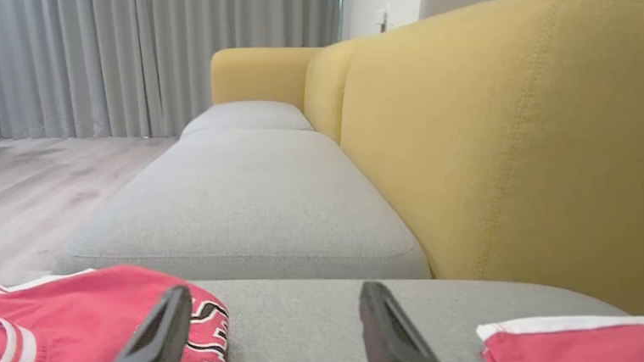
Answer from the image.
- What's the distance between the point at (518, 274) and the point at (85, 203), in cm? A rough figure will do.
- roughly 181 cm
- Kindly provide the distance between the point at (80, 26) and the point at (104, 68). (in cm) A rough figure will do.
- roughly 34 cm
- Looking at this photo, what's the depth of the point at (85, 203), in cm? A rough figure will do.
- roughly 180 cm
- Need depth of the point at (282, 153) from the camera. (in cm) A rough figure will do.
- roughly 106 cm
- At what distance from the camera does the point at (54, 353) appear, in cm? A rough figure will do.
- roughly 19 cm
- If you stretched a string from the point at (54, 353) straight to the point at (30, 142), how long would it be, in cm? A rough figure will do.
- roughly 383 cm
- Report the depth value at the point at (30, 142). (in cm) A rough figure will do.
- roughly 327 cm
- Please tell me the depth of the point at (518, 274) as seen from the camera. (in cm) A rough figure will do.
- roughly 56 cm
